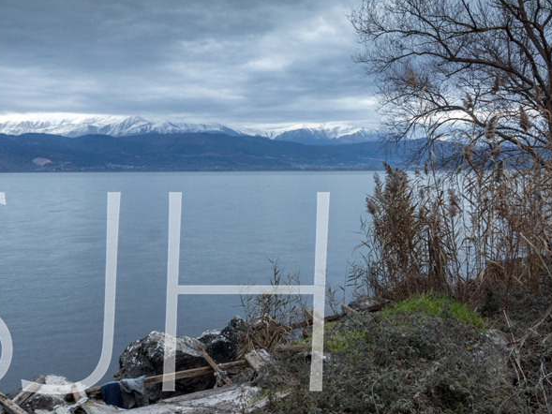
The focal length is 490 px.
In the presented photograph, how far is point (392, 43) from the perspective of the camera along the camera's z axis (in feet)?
39.0

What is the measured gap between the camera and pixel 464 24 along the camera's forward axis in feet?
34.3

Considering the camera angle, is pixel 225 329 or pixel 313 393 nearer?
pixel 313 393

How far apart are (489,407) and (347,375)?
92 centimetres

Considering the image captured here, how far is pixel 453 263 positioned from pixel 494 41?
321 inches

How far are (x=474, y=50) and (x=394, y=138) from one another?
9.55 ft

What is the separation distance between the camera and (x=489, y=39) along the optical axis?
11.6m

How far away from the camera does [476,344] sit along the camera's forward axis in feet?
13.7

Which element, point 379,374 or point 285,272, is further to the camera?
point 285,272

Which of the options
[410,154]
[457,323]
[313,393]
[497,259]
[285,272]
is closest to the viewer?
[313,393]

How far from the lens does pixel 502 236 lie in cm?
517

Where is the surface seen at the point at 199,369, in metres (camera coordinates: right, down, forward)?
(-0.82, 1.77, 5.65)

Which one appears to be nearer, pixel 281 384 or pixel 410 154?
pixel 281 384

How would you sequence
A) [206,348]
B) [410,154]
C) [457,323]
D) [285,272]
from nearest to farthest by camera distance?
[457,323], [206,348], [410,154], [285,272]

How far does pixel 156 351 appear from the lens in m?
6.72

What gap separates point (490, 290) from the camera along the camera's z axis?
5.14 meters

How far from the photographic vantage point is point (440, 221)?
6.14 m

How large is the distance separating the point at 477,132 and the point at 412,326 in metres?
2.97

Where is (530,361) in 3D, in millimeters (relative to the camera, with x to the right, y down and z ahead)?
(2022, 1224, 3785)

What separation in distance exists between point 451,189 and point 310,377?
3.56 metres

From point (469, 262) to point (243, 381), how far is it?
303cm

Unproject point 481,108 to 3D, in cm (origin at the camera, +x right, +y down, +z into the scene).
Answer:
(334, -160, 762)

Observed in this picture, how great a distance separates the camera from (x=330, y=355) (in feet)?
13.5
